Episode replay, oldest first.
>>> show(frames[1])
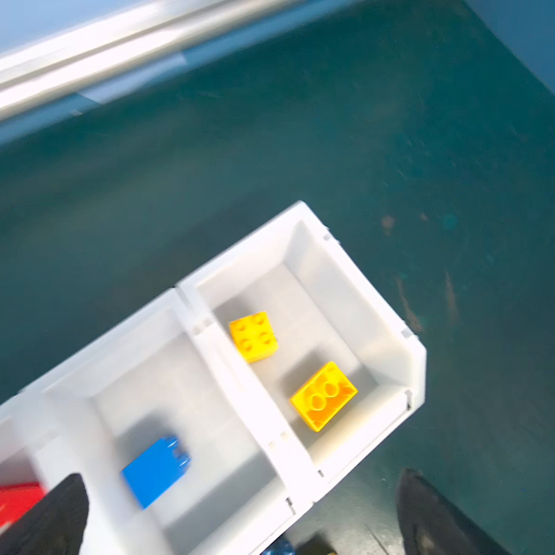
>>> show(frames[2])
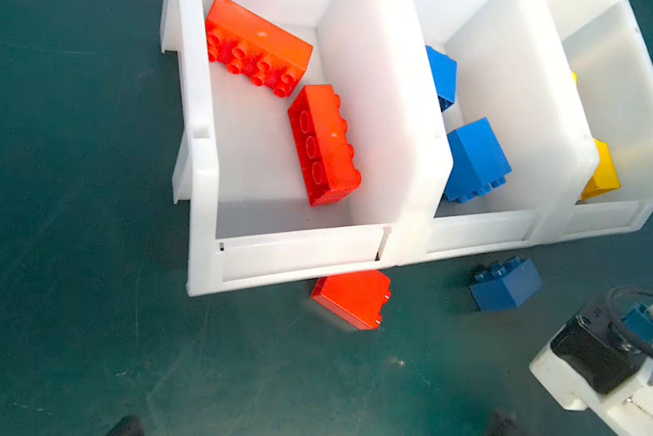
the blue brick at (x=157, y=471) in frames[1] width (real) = 3.1 centimetres.
